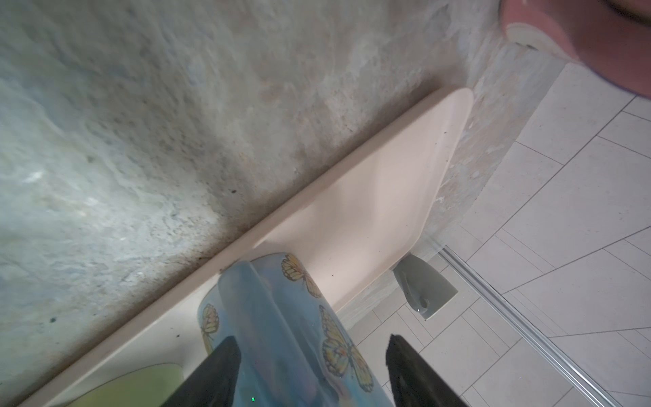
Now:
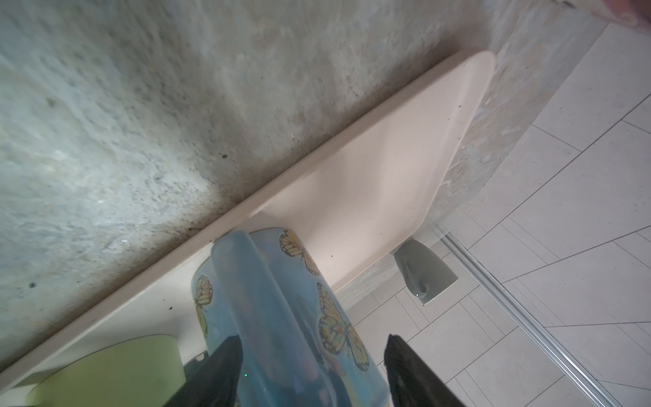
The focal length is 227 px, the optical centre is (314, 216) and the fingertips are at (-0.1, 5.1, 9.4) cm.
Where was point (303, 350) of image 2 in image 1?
[307, 375]
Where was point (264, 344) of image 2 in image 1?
[269, 369]
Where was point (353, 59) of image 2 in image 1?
[347, 102]
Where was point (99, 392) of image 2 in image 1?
out of view
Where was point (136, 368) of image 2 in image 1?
[143, 399]
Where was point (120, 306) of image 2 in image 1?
[134, 336]
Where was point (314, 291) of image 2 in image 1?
[317, 314]
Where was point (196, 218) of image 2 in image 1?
[206, 248]
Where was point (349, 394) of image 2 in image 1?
out of view
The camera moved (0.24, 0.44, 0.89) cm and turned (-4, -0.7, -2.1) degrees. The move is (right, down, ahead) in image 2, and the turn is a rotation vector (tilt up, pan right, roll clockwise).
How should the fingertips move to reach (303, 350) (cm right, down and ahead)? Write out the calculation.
Match in image 1: (307, 375)
Lens distortion: small
With the camera's turn undone = (307, 375) rotated by (4, 0.7, 2.1) degrees = (305, 352)
Disparity in x = 305 - 303 = 2 px, too small to triangulate
Depth: about 9.5 cm
Right of the camera: about -0.4 cm
Down from the camera: about 5.2 cm
From the fingertips = (right, down, depth) - fingertips = (-0.4, 5.2, 9.5) - (-0.1, 5.1, 9.4) = (-0.3, 0.1, 0.1) cm
Is that point where the fingertips would close? yes
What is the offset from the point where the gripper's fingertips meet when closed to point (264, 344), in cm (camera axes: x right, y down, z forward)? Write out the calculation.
Match in image 1: (269, 369)
Lens distortion: small
With the camera's turn undone = (269, 369) rotated by (4, 0.7, 2.1) degrees = (269, 345)
Disparity in x = 269 - 264 = 5 px, too small to triangulate
Depth: about 9.2 cm
Right of the camera: about -2.0 cm
Down from the camera: about 4.8 cm
From the fingertips = (right, down, depth) - fingertips = (-2.0, 4.8, 9.2) - (-0.1, 5.1, 9.4) = (-1.9, -0.3, -0.2) cm
Is that point where the fingertips would close? yes
